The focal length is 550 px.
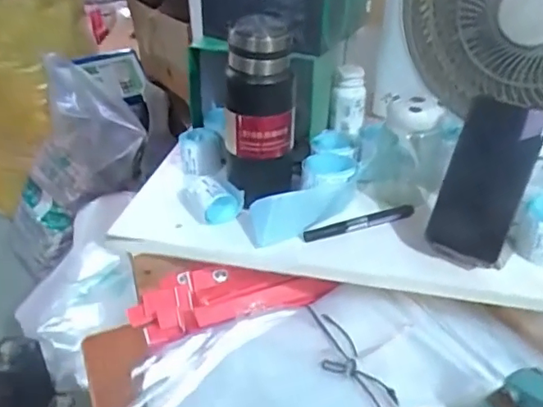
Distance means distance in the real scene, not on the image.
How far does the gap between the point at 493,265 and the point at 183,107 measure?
1251 millimetres

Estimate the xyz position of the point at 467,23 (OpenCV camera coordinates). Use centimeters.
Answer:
(25.0, -22.9, 70.4)

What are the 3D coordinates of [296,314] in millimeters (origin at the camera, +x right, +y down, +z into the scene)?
(28, 126, 625)

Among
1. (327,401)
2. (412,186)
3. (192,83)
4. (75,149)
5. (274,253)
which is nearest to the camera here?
(327,401)

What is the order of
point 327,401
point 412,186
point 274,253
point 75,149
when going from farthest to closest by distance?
1. point 75,149
2. point 412,186
3. point 274,253
4. point 327,401

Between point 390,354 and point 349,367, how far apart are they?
4.8 centimetres

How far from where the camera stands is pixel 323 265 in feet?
1.97

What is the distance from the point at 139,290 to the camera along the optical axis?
67.2 cm

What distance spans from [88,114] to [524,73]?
1114 millimetres

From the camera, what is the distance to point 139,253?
0.63 m

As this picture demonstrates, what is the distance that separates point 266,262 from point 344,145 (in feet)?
0.69

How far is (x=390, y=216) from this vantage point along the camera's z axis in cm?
66.0

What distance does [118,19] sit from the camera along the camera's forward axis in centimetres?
217.6

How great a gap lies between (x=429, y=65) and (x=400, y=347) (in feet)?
1.36

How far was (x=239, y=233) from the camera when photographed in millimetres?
655

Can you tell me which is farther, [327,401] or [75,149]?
[75,149]

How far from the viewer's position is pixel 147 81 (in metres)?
1.61

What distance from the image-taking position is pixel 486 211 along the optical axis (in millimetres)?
567

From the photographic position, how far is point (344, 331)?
602 millimetres

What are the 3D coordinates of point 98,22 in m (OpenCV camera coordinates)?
(-0.708, -0.742, 2.266)

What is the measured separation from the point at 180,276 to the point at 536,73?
49.8cm

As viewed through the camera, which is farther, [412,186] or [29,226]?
[29,226]

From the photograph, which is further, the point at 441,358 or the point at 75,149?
the point at 75,149
